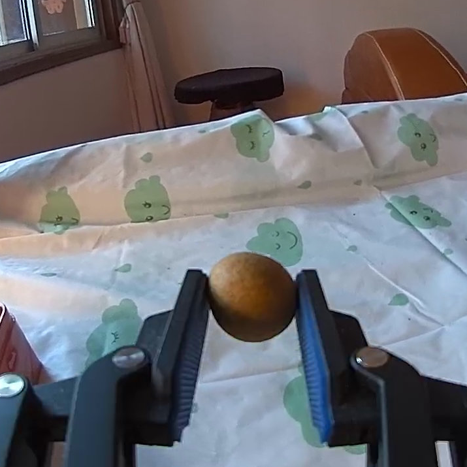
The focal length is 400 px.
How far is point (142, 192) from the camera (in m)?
0.37
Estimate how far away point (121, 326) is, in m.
0.23
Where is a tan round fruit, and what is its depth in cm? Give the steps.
Position in the image: (253, 289)
Edges: (252, 253), (252, 341)
Span in the image = 341 - 253 = 88 px
Real span: about 2.5 cm
Distance = focal length * real span / span in the image = 400 * 2.5 / 88 = 11.4 cm
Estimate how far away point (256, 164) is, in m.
0.38
